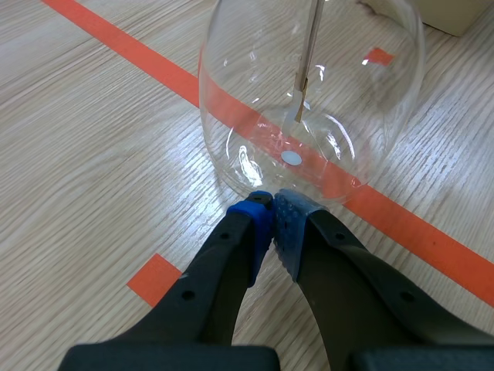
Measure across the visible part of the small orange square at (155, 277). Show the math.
Actual size: about 1.9 cm
Endpoints: (140, 295), (168, 262)
Size in the image = sqrt((168 - 140)^2 + (295 - 262)^2) = 43 px
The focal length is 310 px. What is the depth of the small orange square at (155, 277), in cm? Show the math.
Distance = focal length * actual size / size in the image = 310 * 1.9 / 43 = 13.7 cm
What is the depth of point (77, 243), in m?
0.152
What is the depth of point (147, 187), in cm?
16.7
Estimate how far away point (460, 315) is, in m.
0.131
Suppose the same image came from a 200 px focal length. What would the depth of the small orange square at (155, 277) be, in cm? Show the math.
Distance = focal length * actual size / size in the image = 200 * 1.9 / 43 = 8.8 cm
